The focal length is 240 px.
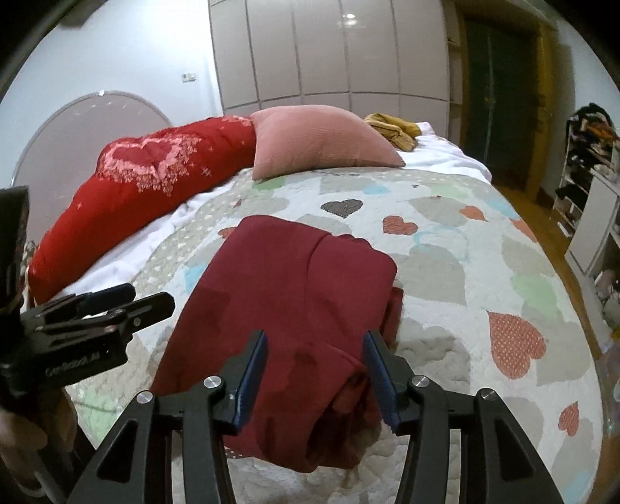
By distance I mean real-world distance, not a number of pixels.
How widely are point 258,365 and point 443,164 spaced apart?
0.789 metres

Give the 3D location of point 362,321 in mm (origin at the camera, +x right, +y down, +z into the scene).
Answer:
(39, 37, 180)

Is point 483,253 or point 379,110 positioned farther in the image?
point 379,110

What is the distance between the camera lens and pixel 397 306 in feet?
0.773

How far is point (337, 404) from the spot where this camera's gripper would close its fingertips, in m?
0.047

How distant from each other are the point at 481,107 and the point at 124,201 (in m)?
3.354

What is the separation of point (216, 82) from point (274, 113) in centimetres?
191.0

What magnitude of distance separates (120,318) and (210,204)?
457 mm

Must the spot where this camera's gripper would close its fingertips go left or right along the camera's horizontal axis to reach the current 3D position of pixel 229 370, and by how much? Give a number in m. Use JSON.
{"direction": "left", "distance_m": 0.033}

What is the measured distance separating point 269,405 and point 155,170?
615mm

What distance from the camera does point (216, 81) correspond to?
1.638 meters

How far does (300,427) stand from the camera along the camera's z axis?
0.379 feet

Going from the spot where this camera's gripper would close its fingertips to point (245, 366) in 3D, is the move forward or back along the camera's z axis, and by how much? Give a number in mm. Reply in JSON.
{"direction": "back", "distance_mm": 43}

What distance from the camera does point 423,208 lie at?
40.0 cm

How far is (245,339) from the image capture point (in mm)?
186

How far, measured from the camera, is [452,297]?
0.252 meters

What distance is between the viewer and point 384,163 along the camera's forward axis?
0.581 metres

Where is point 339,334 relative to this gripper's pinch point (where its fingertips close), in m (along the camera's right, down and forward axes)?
(0.020, 0.009, 0.047)

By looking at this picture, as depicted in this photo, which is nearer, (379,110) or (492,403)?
(492,403)

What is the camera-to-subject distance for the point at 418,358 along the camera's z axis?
0.203 metres

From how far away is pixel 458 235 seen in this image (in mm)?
335

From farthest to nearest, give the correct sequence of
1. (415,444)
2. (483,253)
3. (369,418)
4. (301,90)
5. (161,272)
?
(301,90)
(161,272)
(483,253)
(369,418)
(415,444)

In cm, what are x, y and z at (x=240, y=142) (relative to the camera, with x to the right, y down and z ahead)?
(-22.4, -41.7, 65.3)

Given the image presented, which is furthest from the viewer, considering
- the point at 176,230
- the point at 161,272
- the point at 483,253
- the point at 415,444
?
the point at 176,230

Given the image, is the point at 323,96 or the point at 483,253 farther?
the point at 323,96

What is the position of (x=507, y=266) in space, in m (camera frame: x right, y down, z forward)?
(0.296, -0.012, 0.270)

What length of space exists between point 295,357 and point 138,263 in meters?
0.398
